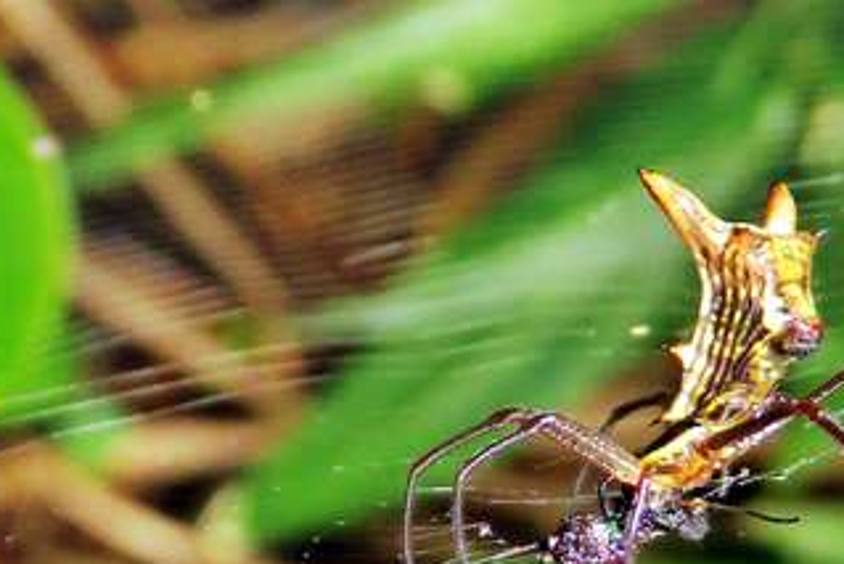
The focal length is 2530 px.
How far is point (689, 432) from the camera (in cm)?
6.7
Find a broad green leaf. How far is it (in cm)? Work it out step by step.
Pixel: (525, 295)
Endpoints: (255, 533), (773, 83)
Span in the image = √((773 − 255)² + (533 − 83)²) = 686 px
True span ≈ 2.5 cm
Distance = focal length × true span ÷ span in the image = 2530 × 2.5 ÷ 686 = 9.2 cm
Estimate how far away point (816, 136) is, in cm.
9.2
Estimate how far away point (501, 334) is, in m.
0.089
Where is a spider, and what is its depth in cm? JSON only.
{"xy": [710, 398], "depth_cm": 6.8}
